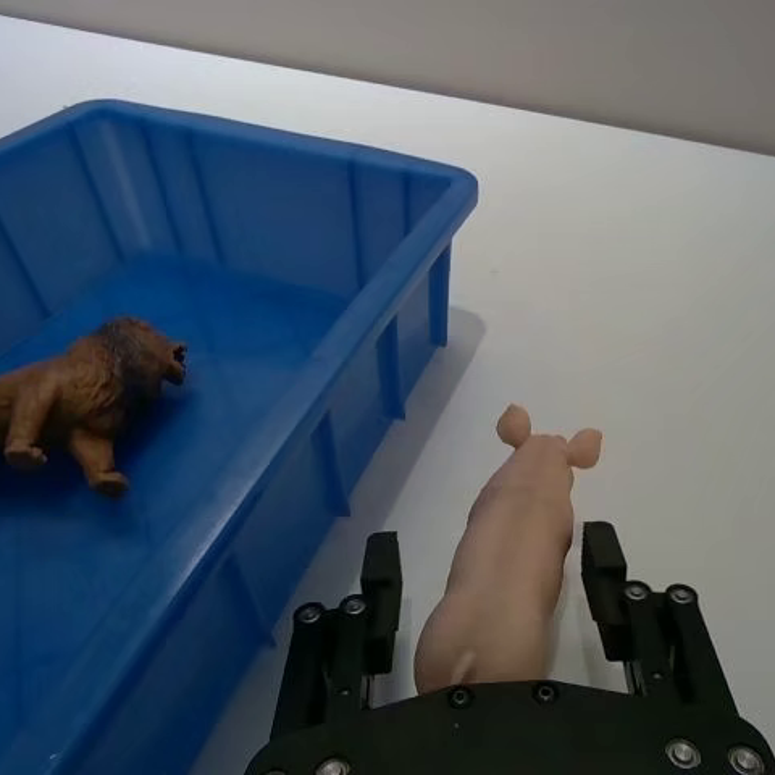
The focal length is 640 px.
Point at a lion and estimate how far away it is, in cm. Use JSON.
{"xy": [75, 396], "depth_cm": 20.1}
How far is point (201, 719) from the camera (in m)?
0.154
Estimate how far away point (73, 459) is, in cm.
22.1
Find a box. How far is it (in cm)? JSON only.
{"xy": [333, 152], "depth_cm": 25.1}
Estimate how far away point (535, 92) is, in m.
0.484
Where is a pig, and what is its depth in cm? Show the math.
Position in the image: (519, 540)
Opposite edges: (458, 545), (563, 572)
Apparent size = √((563 - 458)² + (572 - 545)²) = 108 px
Actual size ≈ 2.7 cm
Distance = focal length · actual size / apparent size = 640 · 2.7 / 108 = 16.0 cm
